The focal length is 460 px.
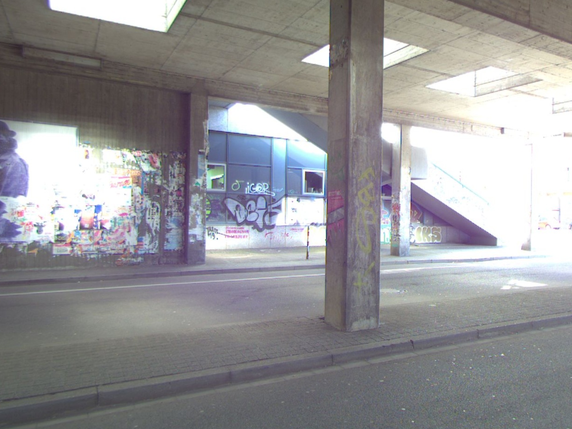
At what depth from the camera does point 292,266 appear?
1278 centimetres

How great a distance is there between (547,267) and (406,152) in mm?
5984

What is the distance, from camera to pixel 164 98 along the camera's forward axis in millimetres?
12538

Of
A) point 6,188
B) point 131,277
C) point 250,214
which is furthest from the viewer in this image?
point 250,214

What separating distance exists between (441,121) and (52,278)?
13.0 meters

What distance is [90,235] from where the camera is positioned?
39.2 ft

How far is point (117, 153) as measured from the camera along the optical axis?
39.9 ft

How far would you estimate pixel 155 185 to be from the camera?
1251 centimetres

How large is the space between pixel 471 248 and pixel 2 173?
49.6ft

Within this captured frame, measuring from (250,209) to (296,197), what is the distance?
192 centimetres

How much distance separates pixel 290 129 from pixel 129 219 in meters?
7.64

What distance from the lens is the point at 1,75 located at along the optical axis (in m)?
11.2

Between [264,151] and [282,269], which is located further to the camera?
[264,151]

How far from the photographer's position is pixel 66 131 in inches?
460

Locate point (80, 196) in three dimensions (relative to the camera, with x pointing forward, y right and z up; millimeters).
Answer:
(11824, -4899, 421)

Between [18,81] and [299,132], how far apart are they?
8.22m

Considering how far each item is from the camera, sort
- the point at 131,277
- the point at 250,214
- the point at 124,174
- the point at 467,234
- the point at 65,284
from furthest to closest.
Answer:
the point at 467,234 > the point at 250,214 > the point at 124,174 > the point at 131,277 > the point at 65,284

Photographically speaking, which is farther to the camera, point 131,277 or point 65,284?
point 131,277

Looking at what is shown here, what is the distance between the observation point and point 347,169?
516 centimetres

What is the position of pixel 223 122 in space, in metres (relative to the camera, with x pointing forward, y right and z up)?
(16.74, -2.17, 3.15)

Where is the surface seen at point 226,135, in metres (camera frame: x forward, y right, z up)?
(16.79, -2.09, 2.73)

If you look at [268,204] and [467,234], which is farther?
[467,234]

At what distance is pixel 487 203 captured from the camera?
1986 centimetres
